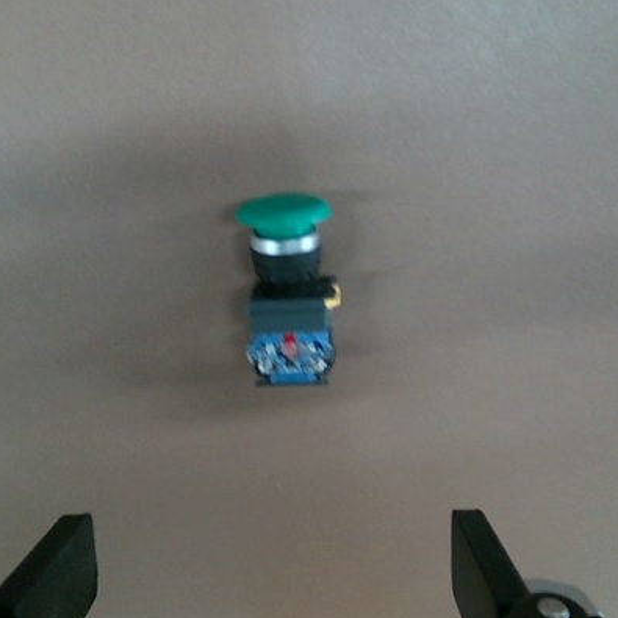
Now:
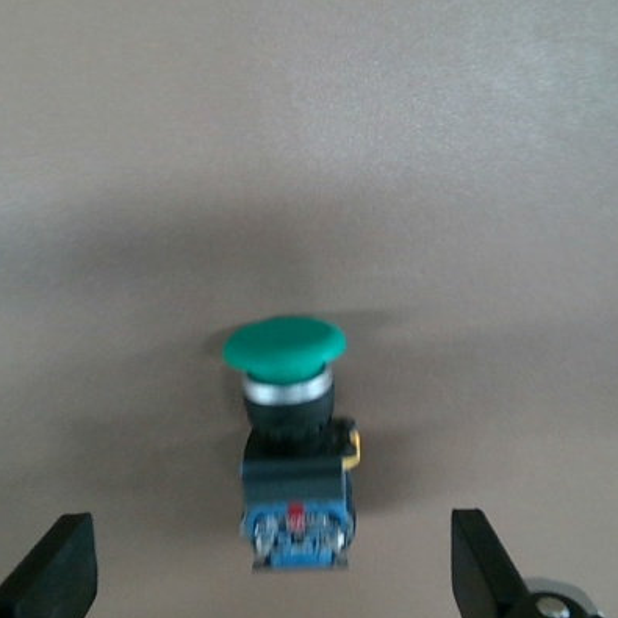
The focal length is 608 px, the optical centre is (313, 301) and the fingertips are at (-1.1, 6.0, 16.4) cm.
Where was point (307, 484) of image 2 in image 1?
[298, 318]
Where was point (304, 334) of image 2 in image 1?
[298, 202]
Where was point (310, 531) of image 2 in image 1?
[300, 355]
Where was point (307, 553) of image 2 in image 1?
[298, 372]
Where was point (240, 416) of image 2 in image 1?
[248, 272]
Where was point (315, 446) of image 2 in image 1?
[305, 290]
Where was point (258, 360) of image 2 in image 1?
[263, 219]
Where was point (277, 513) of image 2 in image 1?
[275, 342]
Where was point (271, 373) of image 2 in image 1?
[273, 229]
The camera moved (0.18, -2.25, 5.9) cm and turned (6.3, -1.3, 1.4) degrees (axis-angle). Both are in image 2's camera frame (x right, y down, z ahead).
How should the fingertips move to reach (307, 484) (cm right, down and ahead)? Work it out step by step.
Same point in image 1: (298, 318)
Lens distortion: small
Without the rotation = (298, 318) rotated by (-6.3, 1.3, -1.4) degrees = (313, 386)
Parallax in y = 386 - 484 = -98 px
Pixels from centre = 386 - 301 = 85 px
Depth = (focal length * move down - pixels from centre * move ahead) / parallax = (608 * (-2.25) - 85 * 5.9) / (-98) = (-1368 - 501.5) / (-98) = -1869.5 / (-98) = 19.1 cm
Right of the camera = (x - centre x) * depth / focal length = (307 - 313) * 19.1 / 608 = -0.2 cm
Down from the camera = (y - centre y) * depth / focal length = (484 - 301) * 19.1 / 608 = 5.7 cm
From the fingertips = (right, down, depth) - fingertips = (-0.2, 5.7, 19.1) - (-1.1, 6.0, 16.4) = (0.9, -0.3, 2.7) cm
Would closing now pinch that exact spot? no
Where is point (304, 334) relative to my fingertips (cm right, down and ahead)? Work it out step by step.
Same point in image 1: (298, 202)
Lens distortion: small
Without the rotation = (298, 202) rotated by (-6.3, 1.3, -1.4) degrees = (310, 270)
Parallax in y = 270 - 334 = -64 px
Pixels from centre = 270 - 301 = -31 px
Depth = (focal length * move down - pixels from centre * move ahead) / parallax = (608 * (-2.25) - (-31) * 5.9) / (-64) = (-1368 - (-182.9)) / (-64) = -1185.1 / (-64) = 18.5 cm
Right of the camera = (x - centre x) * depth / focal length = (304 - 313) * 18.5 / 608 = -0.3 cm
Down from the camera = (y - centre y) * depth / focal length = (334 - 301) * 18.5 / 608 = 1.0 cm
From the fingertips = (right, down, depth) - fingertips = (-0.3, 1.0, 18.5) - (-1.1, 6.0, 16.4) = (0.8, -5.0, 2.1) cm
Would closing now pinch that exact spot? no
